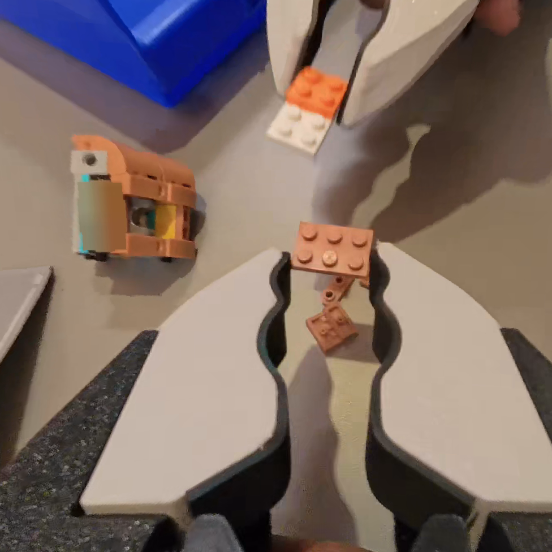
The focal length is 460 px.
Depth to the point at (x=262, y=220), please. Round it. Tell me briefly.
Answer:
Close to 22 centimeters.
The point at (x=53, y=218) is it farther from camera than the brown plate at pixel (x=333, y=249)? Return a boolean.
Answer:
true
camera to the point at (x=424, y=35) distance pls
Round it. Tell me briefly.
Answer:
Maybe 14 centimeters.
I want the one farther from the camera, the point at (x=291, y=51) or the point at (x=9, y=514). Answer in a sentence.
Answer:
I'd go with the point at (x=291, y=51).
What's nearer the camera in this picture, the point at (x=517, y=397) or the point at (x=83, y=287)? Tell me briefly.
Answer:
The point at (x=517, y=397), I think.
